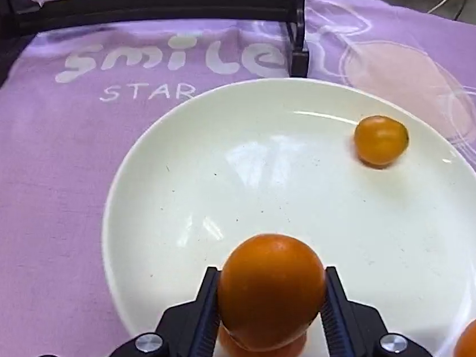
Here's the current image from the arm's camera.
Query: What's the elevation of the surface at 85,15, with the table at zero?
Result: Its height is 27 millimetres.
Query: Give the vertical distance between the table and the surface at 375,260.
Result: It's 0 millimetres up.
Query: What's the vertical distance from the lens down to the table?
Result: It's 192 millimetres up.
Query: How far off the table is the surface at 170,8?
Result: Its height is 26 millimetres.
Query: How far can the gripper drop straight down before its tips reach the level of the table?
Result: I'd estimate 66 millimetres.
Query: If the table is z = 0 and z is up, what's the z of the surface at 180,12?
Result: Its height is 22 millimetres.
